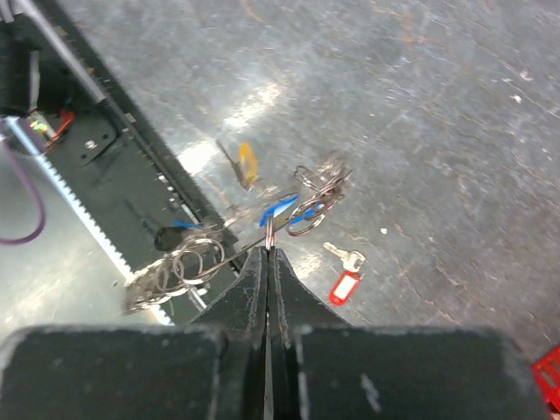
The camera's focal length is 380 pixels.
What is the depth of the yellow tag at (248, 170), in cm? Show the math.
Physical size ≈ 5.0 cm
Endpoints: (248, 145), (248, 186)
Apparent size = 186 − 145 = 41 px
Distance = focal length × physical size / apparent size = 380 × 5.0 / 41 = 46.3 cm
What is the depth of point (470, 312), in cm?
44.7
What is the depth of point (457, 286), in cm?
44.5
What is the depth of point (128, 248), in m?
0.498
